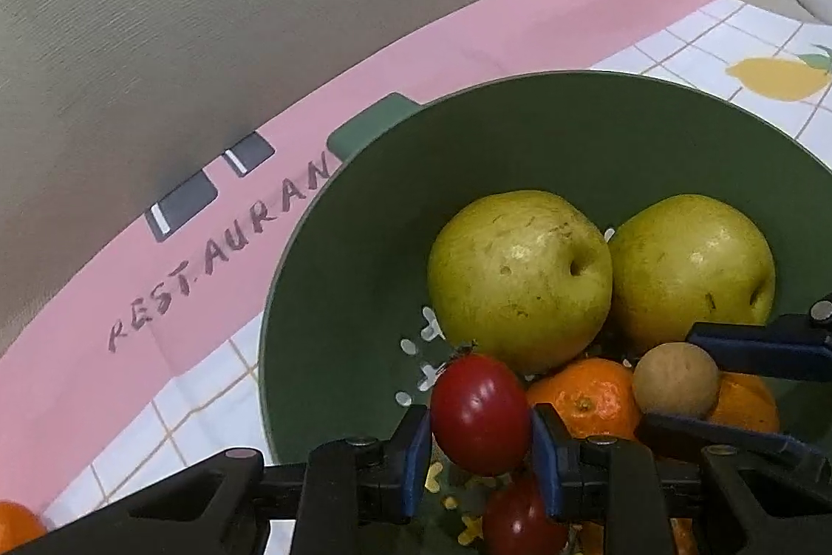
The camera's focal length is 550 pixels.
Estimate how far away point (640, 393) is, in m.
0.155
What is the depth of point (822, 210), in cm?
17.0
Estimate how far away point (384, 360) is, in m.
0.195
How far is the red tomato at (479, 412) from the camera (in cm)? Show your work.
Real size ~ 3.3 cm
Edge pixels: (476, 353), (483, 475)
Size in the image = sqrt((483 - 476)**2 + (475 - 353)**2) = 122 px
Depth = focal length * real size / size in the image = 550 * 3.3 / 122 = 14.9 cm
